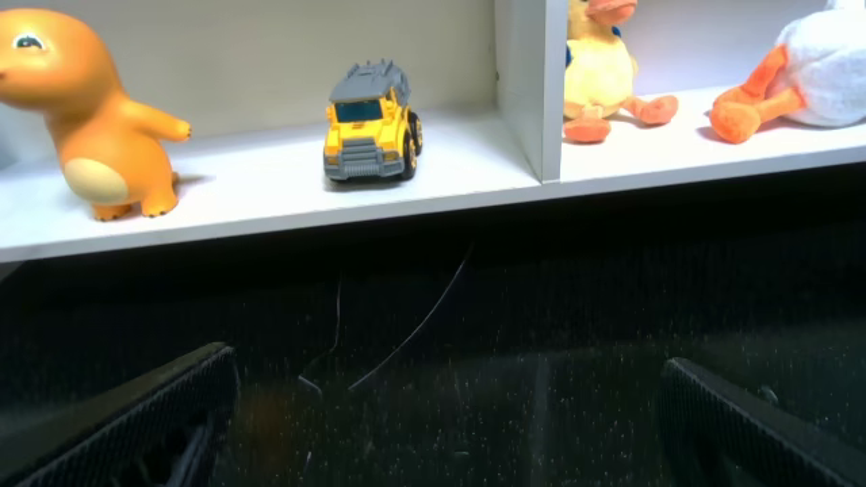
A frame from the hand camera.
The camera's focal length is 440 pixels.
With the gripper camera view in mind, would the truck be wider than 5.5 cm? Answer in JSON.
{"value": true}

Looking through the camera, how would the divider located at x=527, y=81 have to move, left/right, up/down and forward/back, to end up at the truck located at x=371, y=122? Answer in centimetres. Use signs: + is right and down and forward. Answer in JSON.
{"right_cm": -10.9, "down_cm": 2.5, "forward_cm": 1.1}

